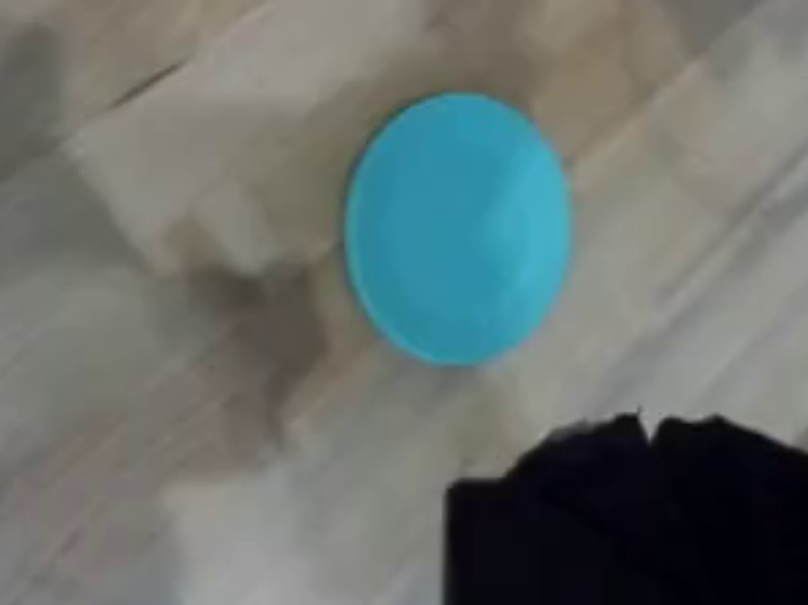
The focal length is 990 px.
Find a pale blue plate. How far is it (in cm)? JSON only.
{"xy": [459, 196], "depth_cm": 42.6}
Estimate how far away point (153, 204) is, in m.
0.364
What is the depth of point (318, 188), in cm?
39.7
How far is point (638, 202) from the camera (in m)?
0.486
